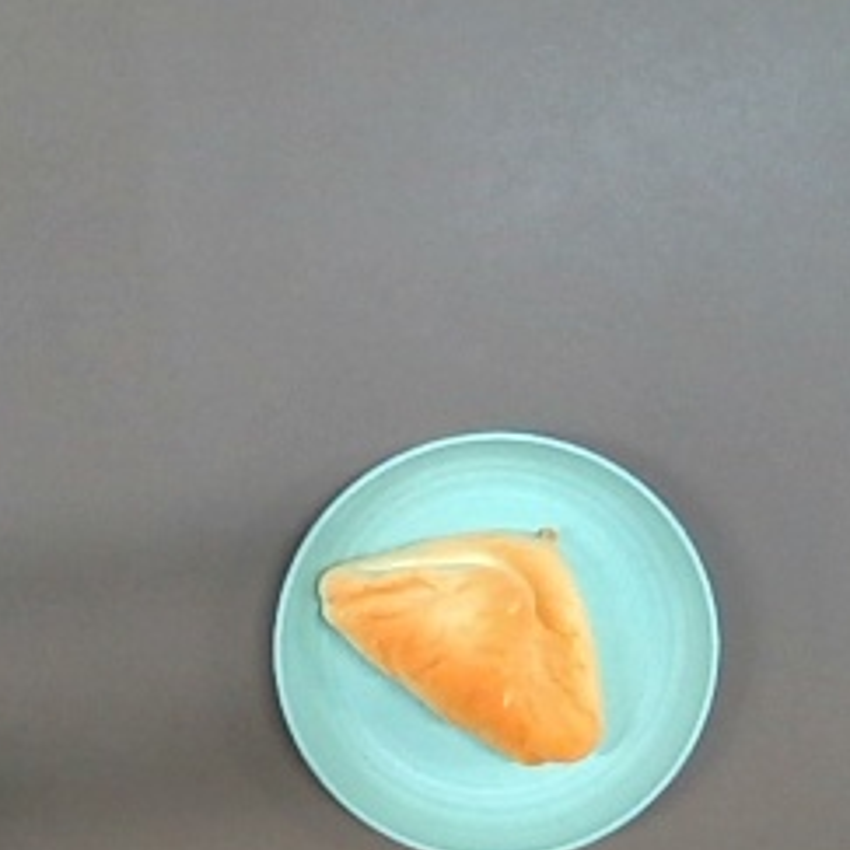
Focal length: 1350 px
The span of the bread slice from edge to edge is 3.8 inches.
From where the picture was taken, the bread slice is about 23.0 inches away.
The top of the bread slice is 1.8 inches above the work surface.
